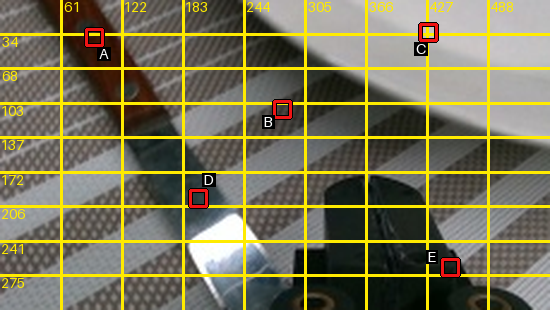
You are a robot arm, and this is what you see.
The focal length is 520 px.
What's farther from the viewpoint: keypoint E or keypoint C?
The farther one is keypoint C.

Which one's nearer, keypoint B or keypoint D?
keypoint D

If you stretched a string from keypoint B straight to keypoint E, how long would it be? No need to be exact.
0.09 m

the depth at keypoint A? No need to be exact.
Around 0.16 m.

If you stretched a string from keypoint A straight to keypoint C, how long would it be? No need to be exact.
0.10 m or so.

